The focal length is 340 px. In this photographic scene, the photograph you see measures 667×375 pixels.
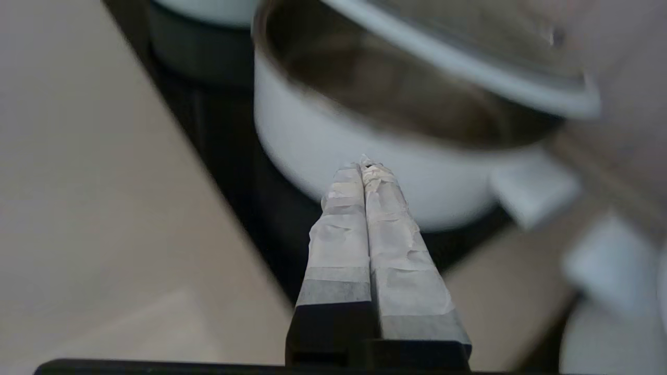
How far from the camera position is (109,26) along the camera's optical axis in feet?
1.496

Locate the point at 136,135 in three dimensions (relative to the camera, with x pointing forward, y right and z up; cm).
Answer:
(33.1, -19.7, 5.4)

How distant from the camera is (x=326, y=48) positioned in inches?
18.17

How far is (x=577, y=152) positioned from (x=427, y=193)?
30.5 centimetres

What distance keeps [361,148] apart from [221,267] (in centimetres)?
14.6

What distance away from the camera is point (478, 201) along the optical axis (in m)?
0.308

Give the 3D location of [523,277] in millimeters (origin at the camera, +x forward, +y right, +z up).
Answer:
(297, 167, -79)

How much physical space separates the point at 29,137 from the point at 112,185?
0.101 meters

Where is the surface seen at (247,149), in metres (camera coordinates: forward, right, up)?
(0.351, -0.092, 0.041)

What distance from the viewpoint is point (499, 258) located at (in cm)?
30.8

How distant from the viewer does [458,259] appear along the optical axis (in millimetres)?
303

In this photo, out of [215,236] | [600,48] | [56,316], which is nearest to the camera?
[56,316]

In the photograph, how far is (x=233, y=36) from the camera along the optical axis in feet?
1.614

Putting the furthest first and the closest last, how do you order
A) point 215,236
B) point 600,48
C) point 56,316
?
point 600,48 → point 215,236 → point 56,316

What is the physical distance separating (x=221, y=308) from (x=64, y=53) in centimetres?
37.4

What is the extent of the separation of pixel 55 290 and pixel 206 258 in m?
0.099

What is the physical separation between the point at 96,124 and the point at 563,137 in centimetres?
56.7

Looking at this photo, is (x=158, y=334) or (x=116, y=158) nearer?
(x=158, y=334)

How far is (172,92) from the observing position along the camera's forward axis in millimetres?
388

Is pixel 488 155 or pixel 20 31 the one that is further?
pixel 20 31

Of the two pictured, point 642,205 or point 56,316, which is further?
point 642,205

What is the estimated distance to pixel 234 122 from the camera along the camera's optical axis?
374 mm

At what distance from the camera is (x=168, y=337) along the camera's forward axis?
0.230m
